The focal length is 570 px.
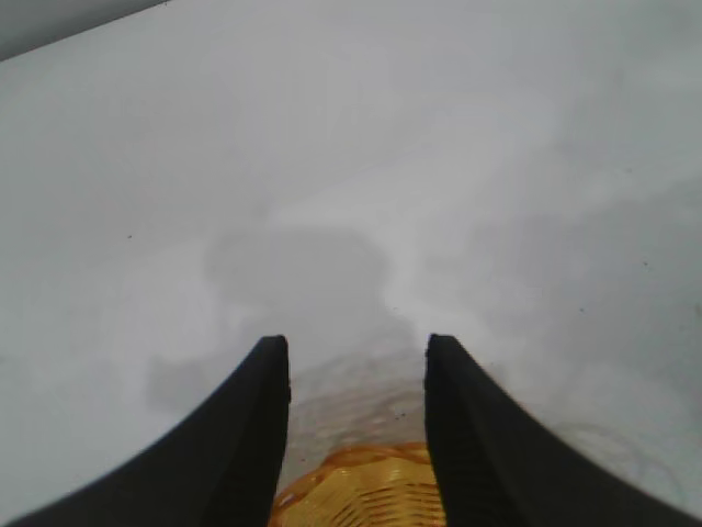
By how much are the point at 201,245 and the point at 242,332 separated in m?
0.047

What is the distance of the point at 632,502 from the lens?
0.222 ft

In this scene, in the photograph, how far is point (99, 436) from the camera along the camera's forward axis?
26.8cm

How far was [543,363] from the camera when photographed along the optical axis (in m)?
0.262

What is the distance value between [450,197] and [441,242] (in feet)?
0.074

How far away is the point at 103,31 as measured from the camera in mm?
295

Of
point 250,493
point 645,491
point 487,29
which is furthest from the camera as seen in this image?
point 487,29

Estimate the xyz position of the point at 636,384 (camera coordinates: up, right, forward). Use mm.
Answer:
(-62, 126, 259)

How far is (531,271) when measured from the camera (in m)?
0.268

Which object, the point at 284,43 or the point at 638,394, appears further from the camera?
the point at 284,43

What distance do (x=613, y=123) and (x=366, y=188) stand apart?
123mm

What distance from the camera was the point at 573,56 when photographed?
0.281 m

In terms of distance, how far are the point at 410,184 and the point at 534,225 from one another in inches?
2.45

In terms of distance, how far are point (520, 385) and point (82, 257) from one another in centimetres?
21.9

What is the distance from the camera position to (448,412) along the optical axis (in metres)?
0.113

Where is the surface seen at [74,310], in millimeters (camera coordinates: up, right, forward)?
(-30, -138, 277)

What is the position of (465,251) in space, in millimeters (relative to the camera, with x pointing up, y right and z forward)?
(-1, 51, 271)

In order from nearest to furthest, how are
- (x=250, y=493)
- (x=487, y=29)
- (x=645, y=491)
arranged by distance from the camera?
(x=250, y=493), (x=645, y=491), (x=487, y=29)

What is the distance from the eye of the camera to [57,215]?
28.3 centimetres

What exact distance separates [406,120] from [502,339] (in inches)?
4.55

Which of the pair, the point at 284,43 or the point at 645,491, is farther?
the point at 284,43

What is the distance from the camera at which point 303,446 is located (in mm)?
263
